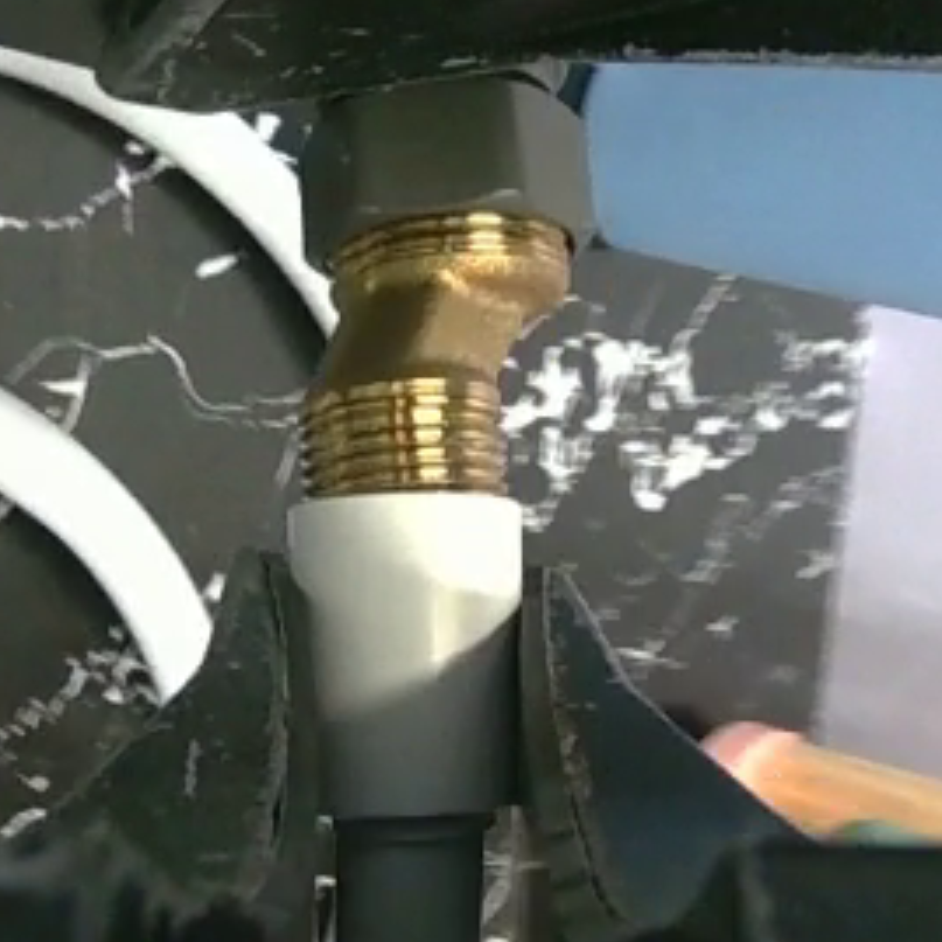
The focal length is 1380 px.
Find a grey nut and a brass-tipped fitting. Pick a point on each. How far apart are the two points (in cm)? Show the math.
Grey nut: at (474, 141), depth ≈ 12.9 cm
Brass-tipped fitting: at (442, 295), depth ≈ 12.8 cm
Offset in the image plane ≈ 1.5 cm
Depth offset = 12.9 - 12.8 = 0.1 cm
Straight-line distance = sqrt(offset in the image plane^2 + depth offset^2) = sqrt(1.5^2 + 0.1^2) = 1.5 cm
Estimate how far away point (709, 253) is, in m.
0.370
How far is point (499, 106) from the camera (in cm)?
13.0
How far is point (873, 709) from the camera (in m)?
0.625
